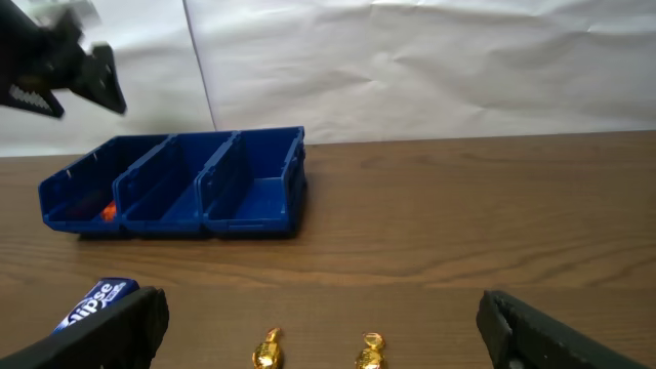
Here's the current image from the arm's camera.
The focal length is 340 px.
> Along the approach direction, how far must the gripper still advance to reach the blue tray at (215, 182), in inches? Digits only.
10.9
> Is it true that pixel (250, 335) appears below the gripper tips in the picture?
yes
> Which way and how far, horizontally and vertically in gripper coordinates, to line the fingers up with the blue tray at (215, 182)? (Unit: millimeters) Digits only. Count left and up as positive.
[136, -109]
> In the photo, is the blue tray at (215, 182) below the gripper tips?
no
